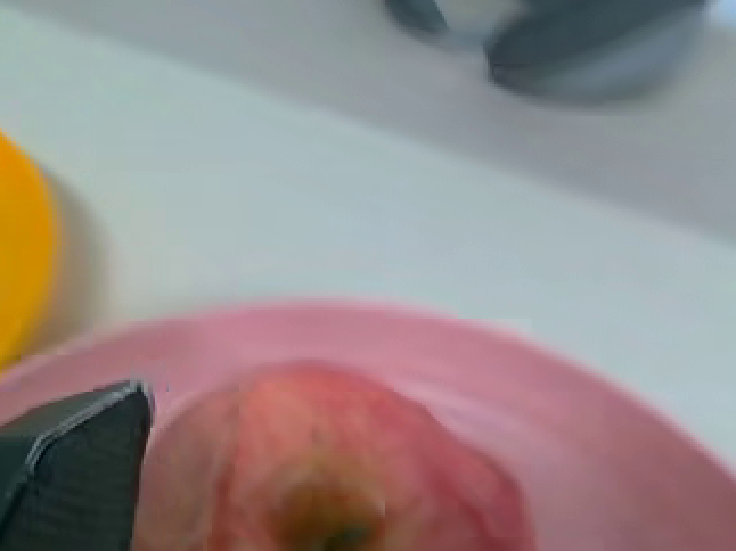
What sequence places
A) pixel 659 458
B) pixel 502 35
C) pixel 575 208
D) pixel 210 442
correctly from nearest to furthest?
pixel 210 442, pixel 659 458, pixel 575 208, pixel 502 35

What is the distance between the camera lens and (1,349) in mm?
209

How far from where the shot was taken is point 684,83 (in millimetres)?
389

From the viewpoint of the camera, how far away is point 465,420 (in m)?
0.208

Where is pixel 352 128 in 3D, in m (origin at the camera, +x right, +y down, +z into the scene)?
(-0.006, -0.054, 0.338)

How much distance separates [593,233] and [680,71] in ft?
0.464

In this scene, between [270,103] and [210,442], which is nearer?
[210,442]

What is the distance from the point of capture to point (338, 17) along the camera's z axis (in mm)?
418

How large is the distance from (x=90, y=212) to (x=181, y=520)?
177 mm

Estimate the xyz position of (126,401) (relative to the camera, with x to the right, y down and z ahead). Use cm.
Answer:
(-2.5, 1.3, 9.3)

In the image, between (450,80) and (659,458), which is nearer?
(659,458)

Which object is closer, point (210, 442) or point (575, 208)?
point (210, 442)

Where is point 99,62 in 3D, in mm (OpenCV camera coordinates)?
(-106, -84, 364)

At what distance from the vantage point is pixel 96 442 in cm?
8.3

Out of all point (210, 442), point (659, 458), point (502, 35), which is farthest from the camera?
point (502, 35)

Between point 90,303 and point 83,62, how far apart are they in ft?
0.508

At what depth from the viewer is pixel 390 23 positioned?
414 millimetres

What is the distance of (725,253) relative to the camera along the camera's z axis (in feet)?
0.955

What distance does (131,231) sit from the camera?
27.3 cm

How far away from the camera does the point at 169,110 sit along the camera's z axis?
337 mm

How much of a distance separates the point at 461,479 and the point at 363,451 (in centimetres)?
1.7

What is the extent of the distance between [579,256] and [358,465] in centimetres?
17.1

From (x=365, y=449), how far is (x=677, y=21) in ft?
1.035
